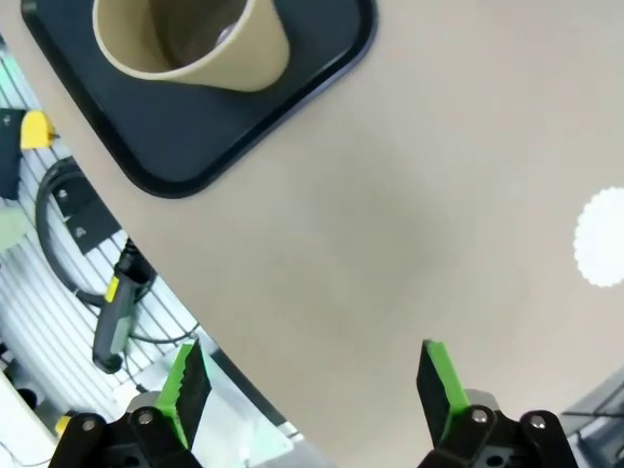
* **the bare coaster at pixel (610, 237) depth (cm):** 30.4
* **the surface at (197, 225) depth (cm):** 34.1
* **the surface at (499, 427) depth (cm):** 8.6
